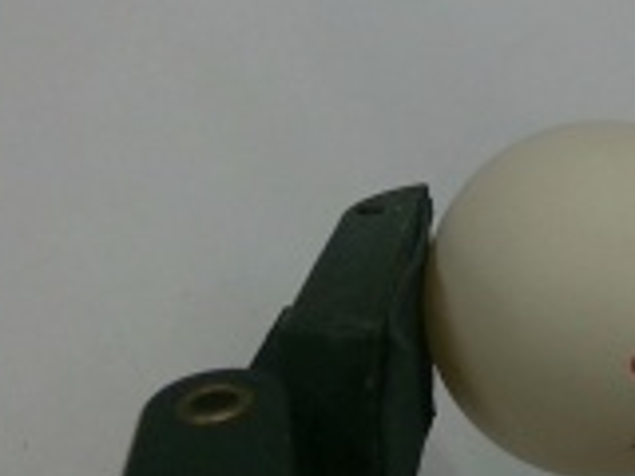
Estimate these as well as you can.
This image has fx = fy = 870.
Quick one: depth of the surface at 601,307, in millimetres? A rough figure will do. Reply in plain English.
It's about 65 mm away.
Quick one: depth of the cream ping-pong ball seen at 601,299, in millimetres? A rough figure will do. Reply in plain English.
It's about 65 mm away.
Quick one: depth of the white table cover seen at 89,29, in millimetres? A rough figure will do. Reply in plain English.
It's about 207 mm away.
